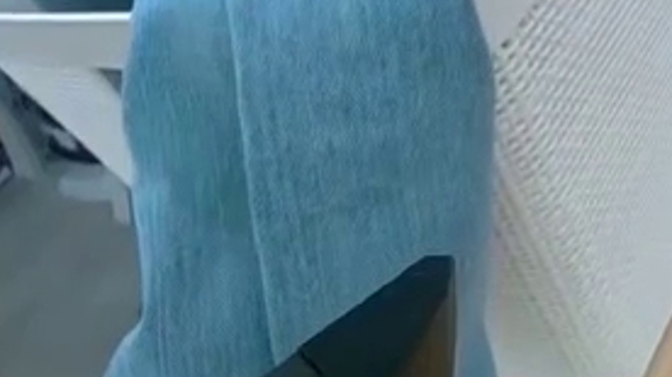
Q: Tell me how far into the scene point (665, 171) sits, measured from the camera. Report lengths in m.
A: 0.305 metres
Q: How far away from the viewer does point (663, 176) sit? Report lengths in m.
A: 0.304 metres
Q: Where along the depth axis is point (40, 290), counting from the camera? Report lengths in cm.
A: 224.2 centimetres
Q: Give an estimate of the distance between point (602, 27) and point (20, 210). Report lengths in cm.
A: 262.9 centimetres
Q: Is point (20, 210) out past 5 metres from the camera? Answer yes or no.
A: no
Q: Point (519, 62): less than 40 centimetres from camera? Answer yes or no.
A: yes
